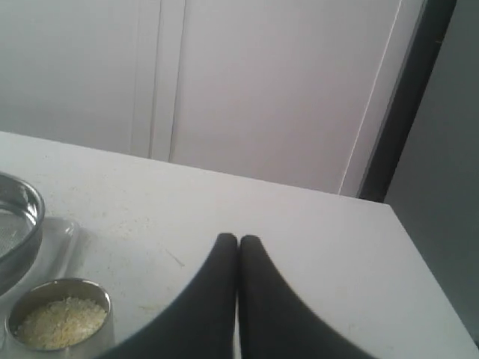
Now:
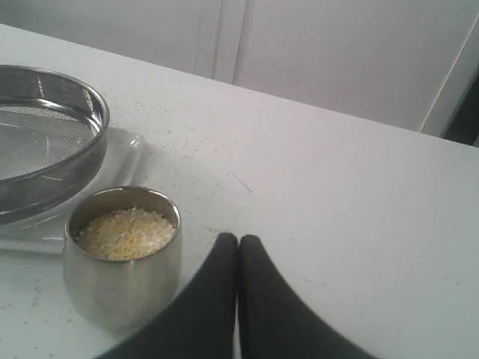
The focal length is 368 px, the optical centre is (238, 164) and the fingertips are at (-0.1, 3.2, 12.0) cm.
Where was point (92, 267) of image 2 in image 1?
[31, 357]
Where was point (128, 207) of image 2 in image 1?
[63, 297]
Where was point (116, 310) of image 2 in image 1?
out of view
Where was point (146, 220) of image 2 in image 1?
[80, 308]
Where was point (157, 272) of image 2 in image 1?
[90, 356]
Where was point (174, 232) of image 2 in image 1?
[106, 316]
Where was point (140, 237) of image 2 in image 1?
[74, 325]
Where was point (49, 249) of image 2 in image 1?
out of view
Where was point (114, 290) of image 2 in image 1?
out of view
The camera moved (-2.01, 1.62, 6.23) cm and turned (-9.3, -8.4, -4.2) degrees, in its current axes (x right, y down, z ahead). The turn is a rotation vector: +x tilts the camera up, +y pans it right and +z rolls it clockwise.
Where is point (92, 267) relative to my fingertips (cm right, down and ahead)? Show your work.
In image 1: (31, 357)
Lens distortion: small
Without the rotation = (31, 357) rotated by (9.3, 8.4, 4.2) degrees = (98, 265)
Disparity in x = 98 - 92 = 6 px, too small to triangulate
Estimated depth ≈ 20.6 cm
Right of the camera = (x - centre x) × depth / focal length = (92 - 238) × 20.6 / 368 = -8.2 cm
Down from the camera = (y - centre y) × depth / focal length = (267 - 164) × 20.6 / 368 = 5.8 cm
From the fingertips = (right, down, depth) - fingertips = (-8.2, 5.8, 20.6) - (-0.1, 3.2, 12.0) = (-8.1, 2.6, 8.6) cm
Between the fingers? no
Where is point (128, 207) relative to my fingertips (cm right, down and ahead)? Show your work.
In image 1: (63, 297)
Lens distortion: small
Without the rotation = (63, 297) rotated by (9.3, 8.4, 4.2) degrees = (125, 217)
Disparity in y = 217 - 207 = 10 px
Pixels from centre = 217 - 164 = 53 px
Depth = (focal length × move down - pixels from centre × move ahead) / disparity = (368 × 1.62 - 53 × 6.23) / 10 = (596.16 - 330.19) / 10 = 265.97 / 10 = 26.6 cm
Right of the camera = (x - centre x) × depth / focal length = (128 - 238) × 26.6 / 368 = -8.0 cm
Down from the camera = (y - centre y) × depth / focal length = (207 - 164) × 26.6 / 368 = 3.1 cm
From the fingertips = (right, down, depth) - fingertips = (-8.0, 3.1, 26.6) - (-0.1, 3.2, 12.0) = (-7.9, -0.1, 14.6) cm
Between the fingers? no
